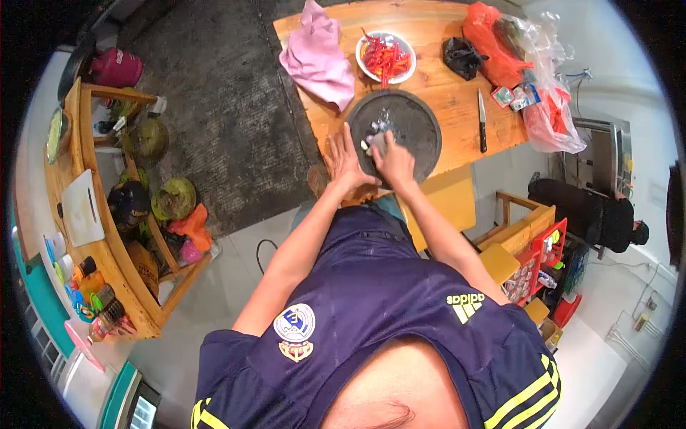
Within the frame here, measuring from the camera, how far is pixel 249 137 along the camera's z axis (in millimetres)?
1119

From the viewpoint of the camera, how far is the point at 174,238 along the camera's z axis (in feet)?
3.532

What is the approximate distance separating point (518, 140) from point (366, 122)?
24.27 inches

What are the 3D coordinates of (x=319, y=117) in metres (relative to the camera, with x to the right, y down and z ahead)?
(-0.072, -0.245, 0.508)

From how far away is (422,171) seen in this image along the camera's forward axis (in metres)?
0.547

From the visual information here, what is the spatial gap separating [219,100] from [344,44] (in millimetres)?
965

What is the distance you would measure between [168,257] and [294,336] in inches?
51.07

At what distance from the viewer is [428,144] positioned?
0.523 meters

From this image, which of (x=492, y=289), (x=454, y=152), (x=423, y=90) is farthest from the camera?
(x=454, y=152)

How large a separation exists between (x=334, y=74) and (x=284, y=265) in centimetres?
45.1

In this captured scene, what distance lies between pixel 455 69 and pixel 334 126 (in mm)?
414

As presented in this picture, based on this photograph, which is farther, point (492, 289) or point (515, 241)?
point (515, 241)

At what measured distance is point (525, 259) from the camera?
93.7 cm

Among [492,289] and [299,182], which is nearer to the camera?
[492,289]

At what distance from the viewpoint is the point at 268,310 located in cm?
24.2

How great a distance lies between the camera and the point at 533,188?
5.070 feet

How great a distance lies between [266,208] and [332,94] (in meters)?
0.944

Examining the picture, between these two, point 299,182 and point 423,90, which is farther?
point 299,182

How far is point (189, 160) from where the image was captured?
1056mm

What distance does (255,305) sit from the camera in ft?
0.824

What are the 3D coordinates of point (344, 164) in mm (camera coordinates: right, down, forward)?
(-6, -111, 471)

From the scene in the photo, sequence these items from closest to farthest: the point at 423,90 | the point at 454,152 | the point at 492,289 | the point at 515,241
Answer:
the point at 492,289 → the point at 423,90 → the point at 454,152 → the point at 515,241

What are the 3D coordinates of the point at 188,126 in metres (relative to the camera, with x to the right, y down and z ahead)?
(-0.973, -0.541, 0.996)
